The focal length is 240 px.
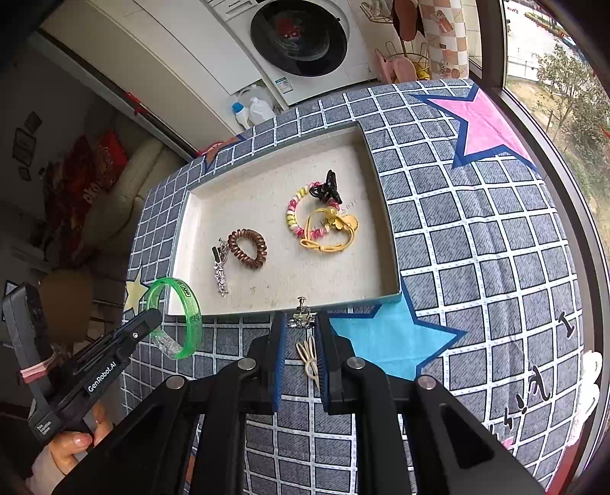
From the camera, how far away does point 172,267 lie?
0.31m

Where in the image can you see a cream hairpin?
(310, 360)

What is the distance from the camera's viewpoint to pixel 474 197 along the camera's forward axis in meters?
0.19

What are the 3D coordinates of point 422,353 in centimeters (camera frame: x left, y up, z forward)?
(-10.9, -8.3, 17.5)

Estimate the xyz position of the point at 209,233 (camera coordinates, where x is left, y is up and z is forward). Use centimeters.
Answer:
(13.7, 4.0, 33.8)

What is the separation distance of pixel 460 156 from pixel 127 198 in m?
1.26

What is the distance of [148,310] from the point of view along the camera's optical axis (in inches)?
7.57

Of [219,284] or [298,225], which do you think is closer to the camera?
[298,225]

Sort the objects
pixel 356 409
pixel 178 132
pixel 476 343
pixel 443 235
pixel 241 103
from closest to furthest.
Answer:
pixel 356 409 → pixel 476 343 → pixel 443 235 → pixel 178 132 → pixel 241 103

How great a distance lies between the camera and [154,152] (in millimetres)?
1049

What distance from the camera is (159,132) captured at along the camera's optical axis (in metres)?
0.99

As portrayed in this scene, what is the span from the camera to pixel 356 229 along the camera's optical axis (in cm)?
23.4

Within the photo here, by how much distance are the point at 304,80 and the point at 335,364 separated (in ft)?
4.74

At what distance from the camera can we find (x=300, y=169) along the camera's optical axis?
299mm

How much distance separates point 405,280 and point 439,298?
0.121ft

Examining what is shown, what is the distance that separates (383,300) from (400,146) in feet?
0.63

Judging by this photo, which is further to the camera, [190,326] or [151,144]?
[151,144]

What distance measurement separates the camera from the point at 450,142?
0.22 m

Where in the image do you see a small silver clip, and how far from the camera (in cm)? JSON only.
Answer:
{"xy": [301, 318], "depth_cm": 12.8}
